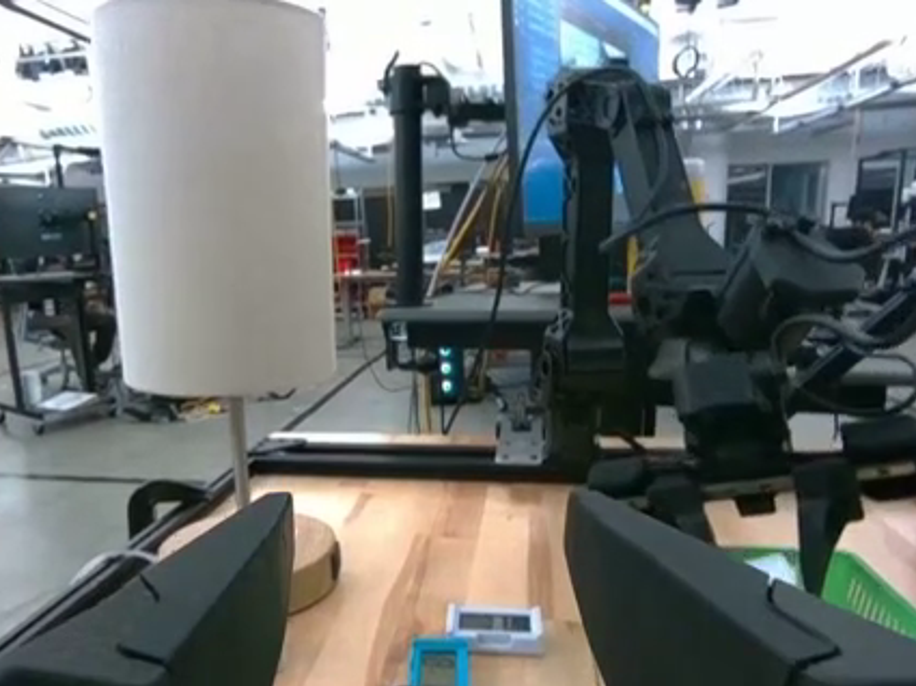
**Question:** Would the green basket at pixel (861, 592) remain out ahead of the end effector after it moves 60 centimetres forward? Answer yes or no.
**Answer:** No

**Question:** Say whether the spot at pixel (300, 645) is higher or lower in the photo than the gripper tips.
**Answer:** Lower

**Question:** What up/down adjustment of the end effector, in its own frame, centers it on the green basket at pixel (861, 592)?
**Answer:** Down 19.7 centimetres

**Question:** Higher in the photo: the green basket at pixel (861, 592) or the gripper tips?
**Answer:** The gripper tips

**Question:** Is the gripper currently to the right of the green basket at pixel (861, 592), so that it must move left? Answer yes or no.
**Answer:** No

